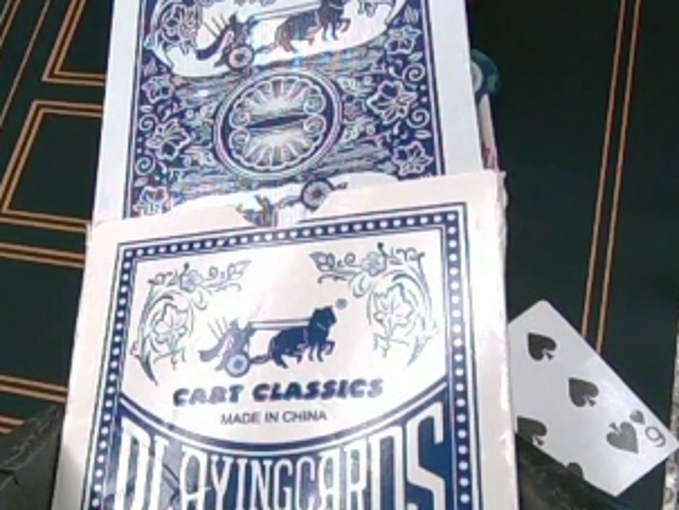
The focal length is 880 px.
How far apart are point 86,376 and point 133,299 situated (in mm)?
14

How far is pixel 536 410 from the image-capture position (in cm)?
39.4

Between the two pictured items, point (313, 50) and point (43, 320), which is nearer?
point (313, 50)

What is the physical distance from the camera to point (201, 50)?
0.157m

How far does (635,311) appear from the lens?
411 millimetres

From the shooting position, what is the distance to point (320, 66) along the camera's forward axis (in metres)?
0.148

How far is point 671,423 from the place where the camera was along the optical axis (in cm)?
38.9

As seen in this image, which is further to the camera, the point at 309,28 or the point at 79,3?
the point at 79,3

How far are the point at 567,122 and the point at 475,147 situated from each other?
13.48 inches

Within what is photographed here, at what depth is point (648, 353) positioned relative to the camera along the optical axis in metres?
0.401

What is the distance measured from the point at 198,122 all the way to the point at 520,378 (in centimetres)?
28.3

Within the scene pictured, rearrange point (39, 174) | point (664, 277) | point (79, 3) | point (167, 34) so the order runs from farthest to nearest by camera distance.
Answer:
point (79, 3)
point (39, 174)
point (664, 277)
point (167, 34)

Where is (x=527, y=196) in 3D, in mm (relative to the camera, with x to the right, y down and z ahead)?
(91, -28, 442)

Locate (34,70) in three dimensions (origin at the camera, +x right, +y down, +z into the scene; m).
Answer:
(-0.179, -0.108, 0.514)

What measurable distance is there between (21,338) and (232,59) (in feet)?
1.078

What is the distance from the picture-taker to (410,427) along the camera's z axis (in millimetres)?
114

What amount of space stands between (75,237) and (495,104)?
230 millimetres

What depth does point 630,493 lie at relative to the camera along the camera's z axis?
37.4 cm

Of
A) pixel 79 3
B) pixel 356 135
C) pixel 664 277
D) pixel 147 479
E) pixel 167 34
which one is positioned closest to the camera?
pixel 147 479

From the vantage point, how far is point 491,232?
124 millimetres

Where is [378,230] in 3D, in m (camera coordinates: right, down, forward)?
(0.006, -0.003, 0.129)

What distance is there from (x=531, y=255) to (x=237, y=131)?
303 mm

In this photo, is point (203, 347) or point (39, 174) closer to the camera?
point (203, 347)
